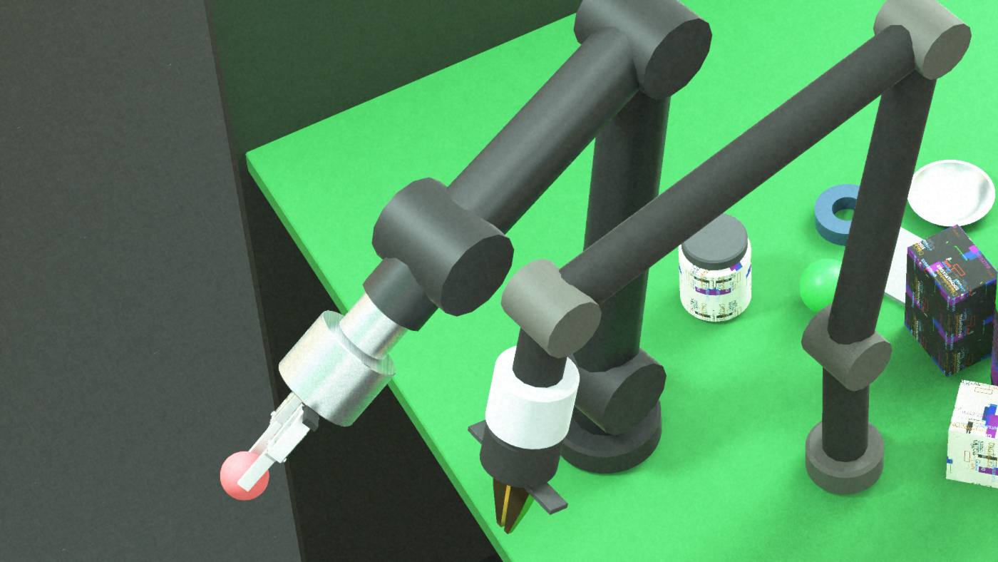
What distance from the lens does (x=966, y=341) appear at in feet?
12.069

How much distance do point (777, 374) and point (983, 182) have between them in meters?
0.321

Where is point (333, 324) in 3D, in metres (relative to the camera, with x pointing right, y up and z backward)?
(-0.143, -0.037, -3.237)

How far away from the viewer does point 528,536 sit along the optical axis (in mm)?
3615

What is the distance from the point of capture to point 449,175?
391.7 cm

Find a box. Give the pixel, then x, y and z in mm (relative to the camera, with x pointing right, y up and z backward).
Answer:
[950, 299], at (436, -18, -3615)

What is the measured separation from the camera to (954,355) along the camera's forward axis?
3686 millimetres

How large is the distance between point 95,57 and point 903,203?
2156 mm

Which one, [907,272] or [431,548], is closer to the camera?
[907,272]

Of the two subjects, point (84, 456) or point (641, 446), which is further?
point (84, 456)

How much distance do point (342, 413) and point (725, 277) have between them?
0.611 meters

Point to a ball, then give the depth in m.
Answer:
[236,473], 3.266 m

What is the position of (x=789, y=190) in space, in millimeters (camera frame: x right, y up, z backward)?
(301, 94, -3876)

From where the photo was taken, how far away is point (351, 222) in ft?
12.741

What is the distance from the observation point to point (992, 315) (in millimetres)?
3670

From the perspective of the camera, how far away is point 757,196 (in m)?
3.873

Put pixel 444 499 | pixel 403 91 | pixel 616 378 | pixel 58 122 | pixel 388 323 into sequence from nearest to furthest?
pixel 388 323, pixel 616 378, pixel 403 91, pixel 444 499, pixel 58 122

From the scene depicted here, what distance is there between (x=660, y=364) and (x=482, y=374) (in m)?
0.228

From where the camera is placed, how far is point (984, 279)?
11.903ft
